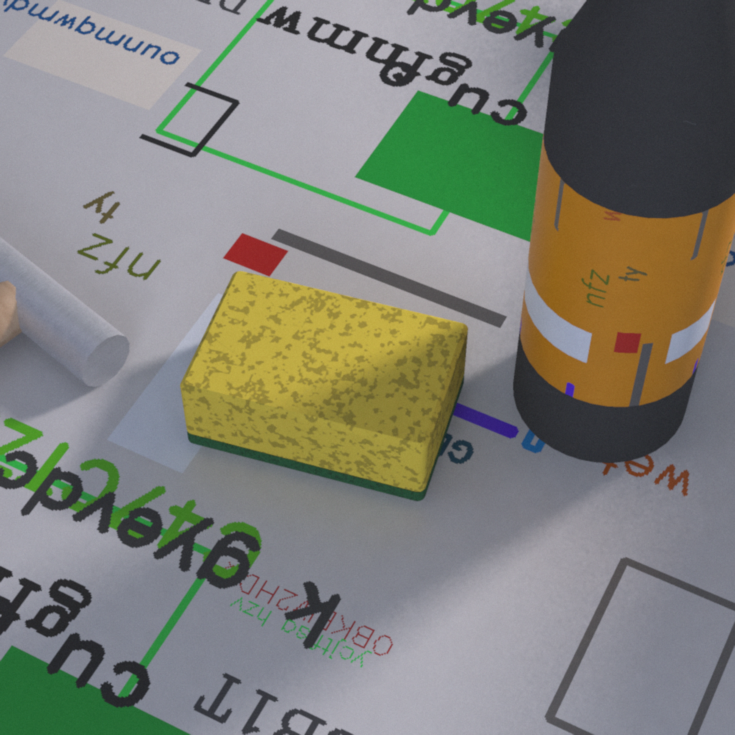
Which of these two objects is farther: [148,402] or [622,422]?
[148,402]

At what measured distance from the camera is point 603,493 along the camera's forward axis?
65.5 cm

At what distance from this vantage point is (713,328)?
71.0cm

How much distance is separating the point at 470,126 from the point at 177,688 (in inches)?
13.16

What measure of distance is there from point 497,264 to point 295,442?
0.150 metres

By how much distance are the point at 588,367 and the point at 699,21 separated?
16.3 cm

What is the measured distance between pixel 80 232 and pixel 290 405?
174mm

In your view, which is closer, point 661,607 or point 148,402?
point 661,607

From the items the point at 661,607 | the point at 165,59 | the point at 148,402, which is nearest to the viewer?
the point at 661,607

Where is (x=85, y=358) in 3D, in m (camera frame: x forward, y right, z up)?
(0.670, -0.120, 0.004)

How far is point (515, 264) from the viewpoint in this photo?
28.91 inches

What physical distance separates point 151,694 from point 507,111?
14.12 inches

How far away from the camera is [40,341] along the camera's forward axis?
68.6cm

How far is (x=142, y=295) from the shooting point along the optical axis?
2.368 ft

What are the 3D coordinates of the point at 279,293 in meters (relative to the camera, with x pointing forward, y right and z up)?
(0.670, -0.038, 0.032)

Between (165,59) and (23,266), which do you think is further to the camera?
(165,59)

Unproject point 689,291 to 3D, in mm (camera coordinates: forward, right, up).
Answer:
(584, 120, 28)

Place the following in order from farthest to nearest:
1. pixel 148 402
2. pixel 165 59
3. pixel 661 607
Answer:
pixel 165 59 > pixel 148 402 > pixel 661 607

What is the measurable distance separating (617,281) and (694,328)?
51 mm

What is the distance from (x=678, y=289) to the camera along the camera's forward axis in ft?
1.902

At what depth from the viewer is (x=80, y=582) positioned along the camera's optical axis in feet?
2.062

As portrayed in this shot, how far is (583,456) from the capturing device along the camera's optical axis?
0.664m

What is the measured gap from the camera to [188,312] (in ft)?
2.348
